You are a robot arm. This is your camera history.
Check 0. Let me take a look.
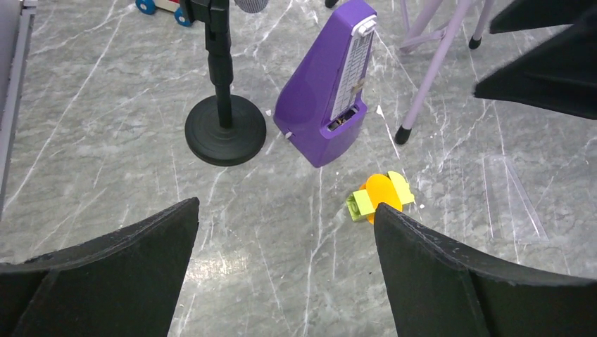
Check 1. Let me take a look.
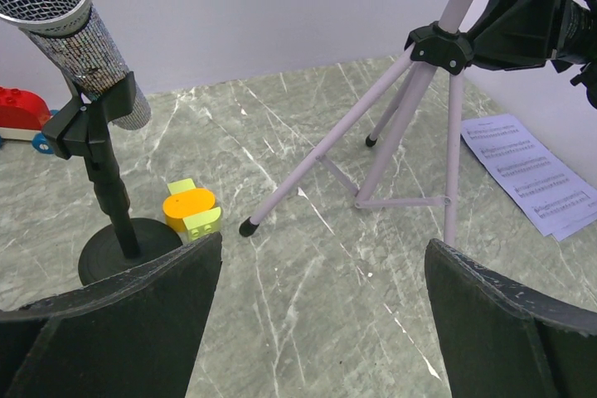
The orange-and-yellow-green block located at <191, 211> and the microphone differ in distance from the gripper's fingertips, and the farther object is the orange-and-yellow-green block.
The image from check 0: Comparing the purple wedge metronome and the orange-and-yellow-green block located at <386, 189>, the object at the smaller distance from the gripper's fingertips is the purple wedge metronome.
